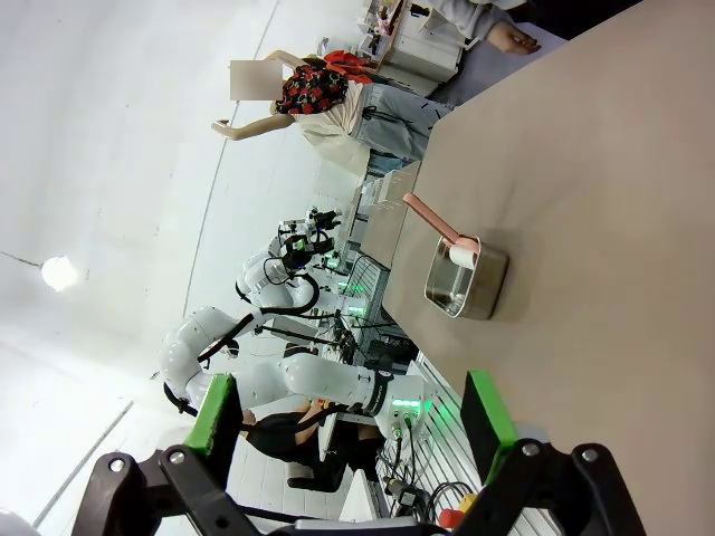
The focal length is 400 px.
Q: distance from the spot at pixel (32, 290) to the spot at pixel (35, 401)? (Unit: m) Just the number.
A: 1.97
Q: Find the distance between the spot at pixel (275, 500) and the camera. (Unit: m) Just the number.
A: 2.70
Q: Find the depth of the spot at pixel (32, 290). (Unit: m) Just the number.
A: 3.87
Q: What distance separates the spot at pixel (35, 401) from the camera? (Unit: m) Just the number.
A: 2.61
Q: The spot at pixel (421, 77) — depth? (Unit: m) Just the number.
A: 4.03
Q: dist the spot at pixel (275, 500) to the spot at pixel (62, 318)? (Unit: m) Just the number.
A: 3.54
